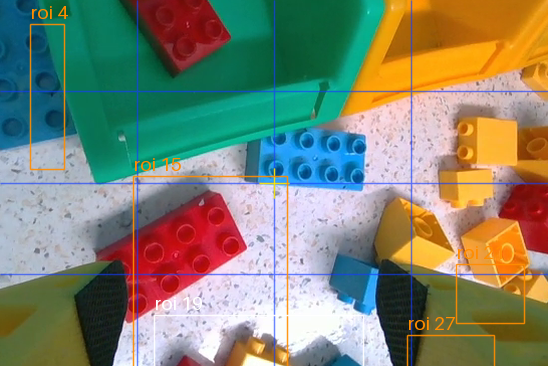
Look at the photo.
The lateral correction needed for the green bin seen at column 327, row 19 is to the right.
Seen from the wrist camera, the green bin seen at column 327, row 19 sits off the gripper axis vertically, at 41 mm up.
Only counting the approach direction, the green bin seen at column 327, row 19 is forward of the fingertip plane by 112 mm.
